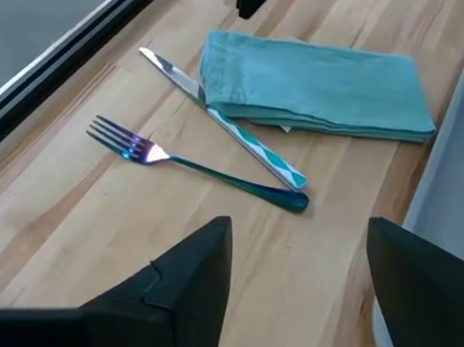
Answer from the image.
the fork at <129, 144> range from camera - 35.4 centimeters
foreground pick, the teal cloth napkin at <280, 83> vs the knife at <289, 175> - the knife
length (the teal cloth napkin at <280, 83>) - 23.8 centimeters
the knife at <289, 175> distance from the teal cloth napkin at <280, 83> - 11.3 centimeters
